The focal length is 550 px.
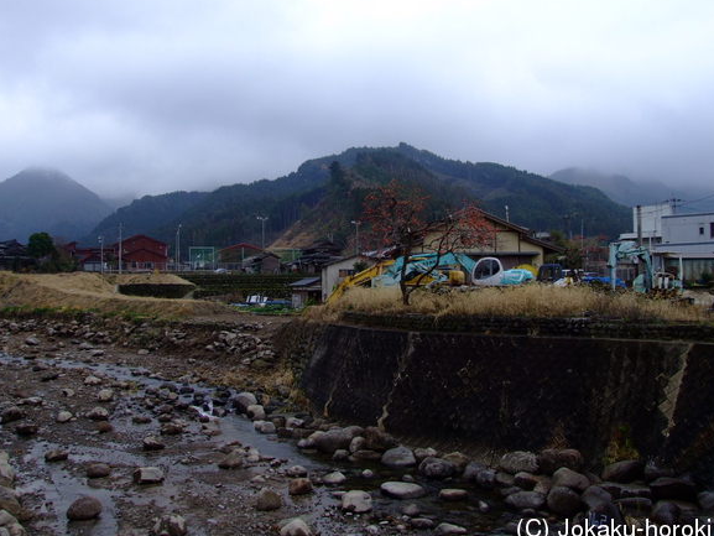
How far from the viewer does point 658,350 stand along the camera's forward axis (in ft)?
34.6

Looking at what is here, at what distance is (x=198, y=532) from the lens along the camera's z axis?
856 cm

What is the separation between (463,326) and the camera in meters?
13.8

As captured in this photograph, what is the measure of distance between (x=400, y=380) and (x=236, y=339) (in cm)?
1363

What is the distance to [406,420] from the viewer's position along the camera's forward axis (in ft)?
43.0

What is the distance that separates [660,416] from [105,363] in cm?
2358

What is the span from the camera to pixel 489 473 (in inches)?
409

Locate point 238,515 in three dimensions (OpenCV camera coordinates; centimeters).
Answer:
(-196, 408, 917)

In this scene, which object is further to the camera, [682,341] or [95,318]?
[95,318]

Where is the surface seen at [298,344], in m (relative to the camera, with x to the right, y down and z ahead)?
(-2.19, 2.89, 20.85)

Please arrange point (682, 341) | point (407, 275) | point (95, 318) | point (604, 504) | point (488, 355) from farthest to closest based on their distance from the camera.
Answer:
point (95, 318) → point (407, 275) → point (488, 355) → point (682, 341) → point (604, 504)

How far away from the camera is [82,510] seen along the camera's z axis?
8993mm

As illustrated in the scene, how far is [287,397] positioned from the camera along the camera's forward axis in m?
18.3

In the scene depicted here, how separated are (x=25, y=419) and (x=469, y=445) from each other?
1184 centimetres

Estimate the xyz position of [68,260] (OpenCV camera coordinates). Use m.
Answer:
(-37.05, -0.94, 70.71)

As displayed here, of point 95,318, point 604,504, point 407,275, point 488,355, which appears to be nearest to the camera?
point 604,504

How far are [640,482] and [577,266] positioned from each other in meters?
33.9

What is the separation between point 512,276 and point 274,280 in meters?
43.9

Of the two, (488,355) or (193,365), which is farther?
(193,365)

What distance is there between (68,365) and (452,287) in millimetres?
17536

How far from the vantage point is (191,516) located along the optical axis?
9.07 metres

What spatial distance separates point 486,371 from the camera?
12.3 meters
